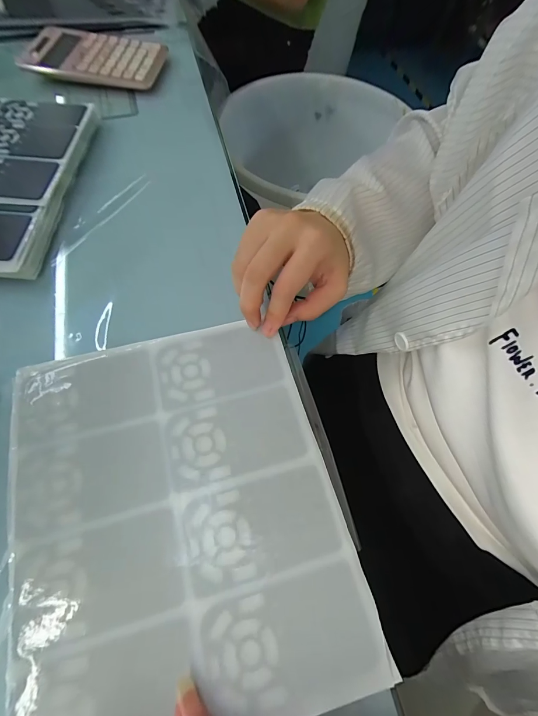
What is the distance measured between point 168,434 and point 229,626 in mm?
123

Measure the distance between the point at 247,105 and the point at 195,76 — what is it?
380 mm

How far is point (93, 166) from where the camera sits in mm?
385

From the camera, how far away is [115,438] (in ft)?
0.772

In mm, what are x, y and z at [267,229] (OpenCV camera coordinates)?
(-1, -94, 241)

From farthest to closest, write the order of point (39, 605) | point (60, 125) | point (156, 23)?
point (156, 23), point (60, 125), point (39, 605)

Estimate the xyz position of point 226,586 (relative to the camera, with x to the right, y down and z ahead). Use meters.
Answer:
(-0.026, 0.140, 0.199)

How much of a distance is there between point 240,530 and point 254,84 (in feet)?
3.263

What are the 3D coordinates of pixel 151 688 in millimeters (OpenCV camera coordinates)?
(-64, 181, 178)

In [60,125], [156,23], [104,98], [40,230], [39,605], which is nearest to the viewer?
[39,605]

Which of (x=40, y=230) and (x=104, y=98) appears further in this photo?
(x=104, y=98)

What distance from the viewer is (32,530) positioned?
20.7 cm

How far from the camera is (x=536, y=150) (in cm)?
17.9

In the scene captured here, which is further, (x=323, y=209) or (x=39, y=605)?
(x=323, y=209)

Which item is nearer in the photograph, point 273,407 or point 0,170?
point 273,407

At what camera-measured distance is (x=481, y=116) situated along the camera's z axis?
0.721 feet

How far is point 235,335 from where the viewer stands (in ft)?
0.908

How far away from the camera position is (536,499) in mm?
203

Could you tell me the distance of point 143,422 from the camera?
0.242m

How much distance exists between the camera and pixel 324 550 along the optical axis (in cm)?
21.1

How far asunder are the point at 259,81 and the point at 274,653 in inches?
42.27

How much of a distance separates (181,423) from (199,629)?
124 mm

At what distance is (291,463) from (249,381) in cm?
7.0
